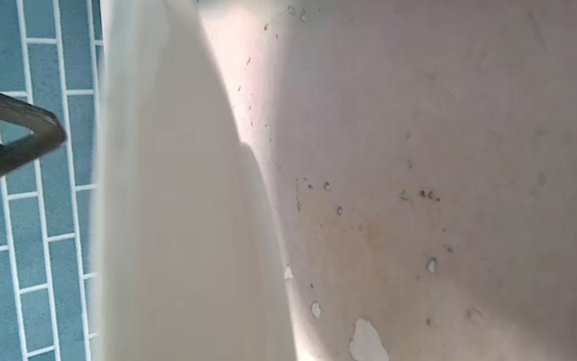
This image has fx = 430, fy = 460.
The distance from the camera to the spot at x=294, y=147 is 19cm.
The depth of the spot at x=3, y=337 minus the depth of the spot at x=287, y=122 comes out to 38cm.
The nearer to the camera, of the spot at x=439, y=112 and the spot at x=49, y=353, is the spot at x=439, y=112.
